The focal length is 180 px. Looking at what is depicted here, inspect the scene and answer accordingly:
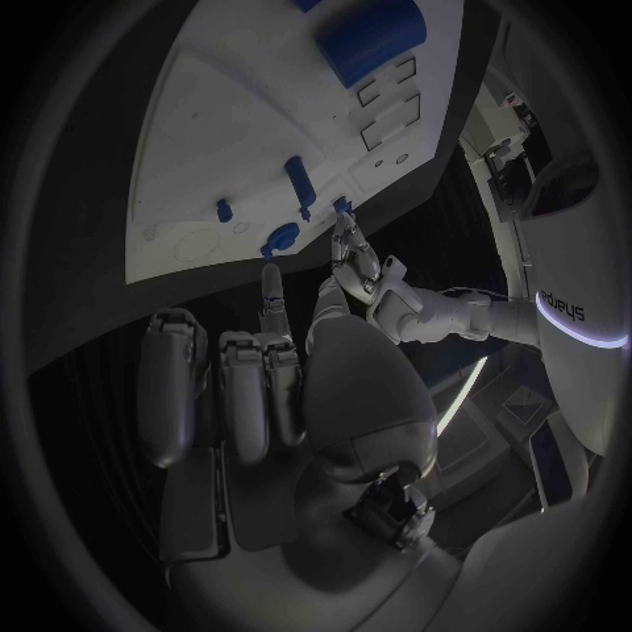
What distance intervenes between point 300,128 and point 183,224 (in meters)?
0.135

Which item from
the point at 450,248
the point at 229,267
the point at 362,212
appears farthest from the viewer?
the point at 450,248

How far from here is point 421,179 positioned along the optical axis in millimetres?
364

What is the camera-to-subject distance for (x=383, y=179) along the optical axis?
277 mm

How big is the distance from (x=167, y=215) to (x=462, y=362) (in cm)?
180.4

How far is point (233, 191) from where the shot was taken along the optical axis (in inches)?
5.30

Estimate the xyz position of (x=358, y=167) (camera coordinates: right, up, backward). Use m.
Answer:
(0.065, 0.164, -0.208)

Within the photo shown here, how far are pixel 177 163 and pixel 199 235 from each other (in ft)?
0.352

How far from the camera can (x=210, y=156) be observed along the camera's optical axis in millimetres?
89

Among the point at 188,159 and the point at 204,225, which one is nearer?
the point at 188,159

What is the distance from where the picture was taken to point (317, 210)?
284 mm

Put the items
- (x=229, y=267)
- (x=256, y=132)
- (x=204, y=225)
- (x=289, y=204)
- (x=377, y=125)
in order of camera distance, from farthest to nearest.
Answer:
(x=229, y=267) → (x=289, y=204) → (x=204, y=225) → (x=377, y=125) → (x=256, y=132)

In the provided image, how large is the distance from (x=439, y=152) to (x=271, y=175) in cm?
35.1

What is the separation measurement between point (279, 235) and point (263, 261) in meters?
0.132

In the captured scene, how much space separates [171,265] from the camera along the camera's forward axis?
0.185 m

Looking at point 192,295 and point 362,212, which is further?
point 362,212

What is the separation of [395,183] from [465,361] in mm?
1503

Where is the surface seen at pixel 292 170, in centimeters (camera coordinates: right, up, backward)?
(-1.7, 10.4, -13.8)

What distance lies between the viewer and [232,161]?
10.5 centimetres

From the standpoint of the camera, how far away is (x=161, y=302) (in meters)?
0.251

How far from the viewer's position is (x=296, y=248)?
433mm

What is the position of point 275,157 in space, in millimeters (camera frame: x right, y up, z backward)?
(-31, 108, -125)

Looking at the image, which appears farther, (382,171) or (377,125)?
(382,171)
